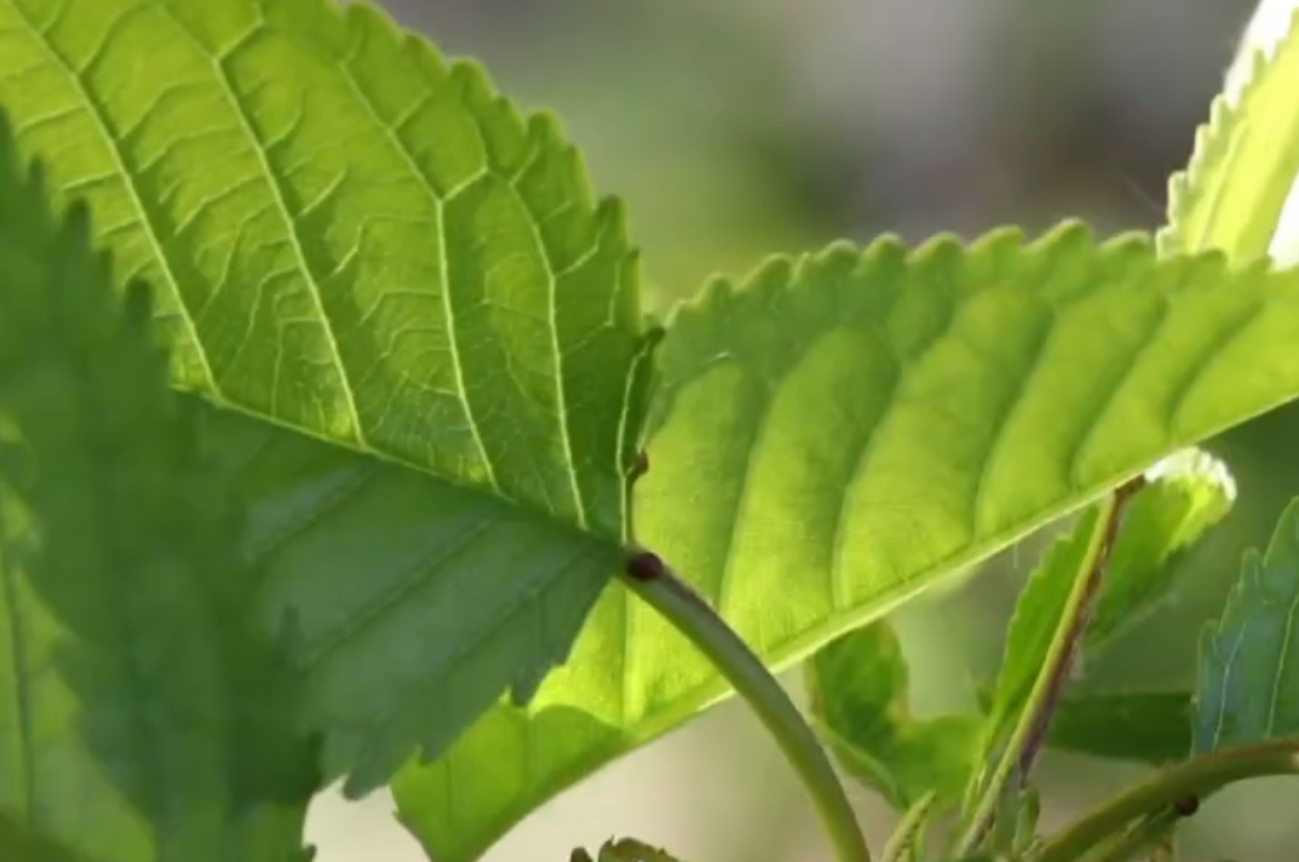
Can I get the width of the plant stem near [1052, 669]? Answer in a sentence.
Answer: The physical width of the plant stem near [1052, 669] comes out to 0.002 metres.
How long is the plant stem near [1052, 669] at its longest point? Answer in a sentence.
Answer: Measured along its longest side, the plant stem near [1052, 669] is about 0.032 metres.
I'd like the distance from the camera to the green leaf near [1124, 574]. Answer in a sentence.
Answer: The estimated depth of the green leaf near [1124, 574] from the camera is 0.231 metres.
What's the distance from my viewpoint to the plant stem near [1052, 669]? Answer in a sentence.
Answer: The distance between the lens and the plant stem near [1052, 669] is 0.207 metres.
